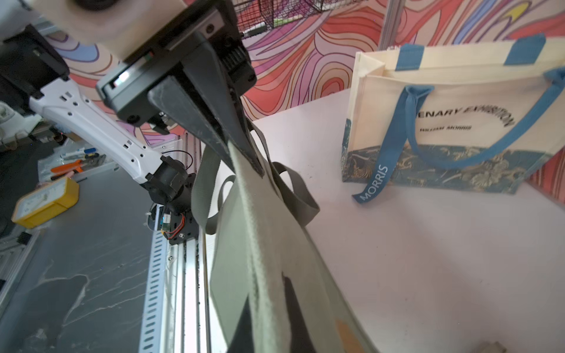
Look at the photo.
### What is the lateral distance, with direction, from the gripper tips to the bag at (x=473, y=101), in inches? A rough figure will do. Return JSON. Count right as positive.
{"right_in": 13}

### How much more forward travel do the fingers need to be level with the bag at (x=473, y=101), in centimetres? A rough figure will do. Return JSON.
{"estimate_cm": 28}

